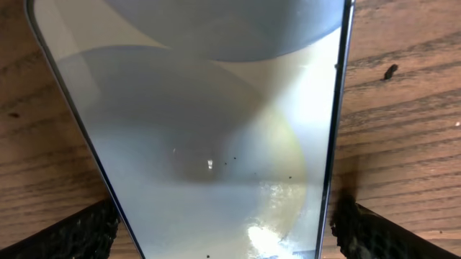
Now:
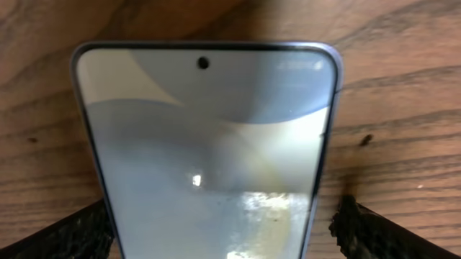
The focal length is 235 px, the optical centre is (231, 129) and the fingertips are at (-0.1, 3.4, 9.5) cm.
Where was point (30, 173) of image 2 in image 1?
[21, 154]
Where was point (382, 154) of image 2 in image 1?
[411, 87]
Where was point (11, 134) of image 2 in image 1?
out of view
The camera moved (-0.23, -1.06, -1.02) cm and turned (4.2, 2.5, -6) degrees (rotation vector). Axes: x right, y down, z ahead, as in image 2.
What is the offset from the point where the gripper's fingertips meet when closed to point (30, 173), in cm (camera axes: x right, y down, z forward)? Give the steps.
Same point in image 1: (21, 154)
Lens distortion: small
Corrected for the turn = (21, 154) rotated by (-4.2, -2.5, 6) degrees = (-2, 149)
Shift in x = -2 − 30 = -32 px
Pixels from centre = -2 − 231 = -233 px
Depth = (focal length × move right − pixels from centre × move ahead) / shift = (235 × (-0.23) − (-233) × (-1.02)) / (-32) = (-54.05 − 237.66) / (-32) = -291.71 / (-32) = 9.1 cm
Right of the camera = (x − centre x) × depth / focal length = (30 − 231) × 9.1 / 235 = -7.8 cm
Down from the camera = (y − centre y) × depth / focal length = (173 − 129) × 9.1 / 235 = 1.7 cm
Offset = (right, down, depth) − fingertips = (-7.8, 1.7, 9.1) − (-0.1, 3.4, 9.5) = (-7.7, -1.7, -0.4) cm
Between the fingers? no
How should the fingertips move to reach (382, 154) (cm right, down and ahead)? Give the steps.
Same point in image 1: (411, 87)
Lens distortion: small
Corrected for the turn = (411, 87) rotated by (-4.2, -2.5, 6) degrees = (396, 123)
Shift in y = 123 − 154 = -31 px
Pixels from centre = 123 − 129 = -6 px
Depth = (focal length × move down − pixels from centre × move ahead) / shift = (235 × (-1.06) − (-6) × (-1.02)) / (-31) = (-249.1 − 6.12) / (-31) = -255.22 / (-31) = 8.2 cm
Right of the camera = (x − centre x) × depth / focal length = (382 − 231) × 8.2 / 235 = 5.3 cm
Down from the camera = (y − centre y) × depth / focal length = (154 − 129) × 8.2 / 235 = 0.9 cm
Offset = (right, down, depth) − fingertips = (5.3, 0.9, 8.2) − (-0.1, 3.4, 9.5) = (5.4, -2.5, -1.3) cm
Between the fingers? no
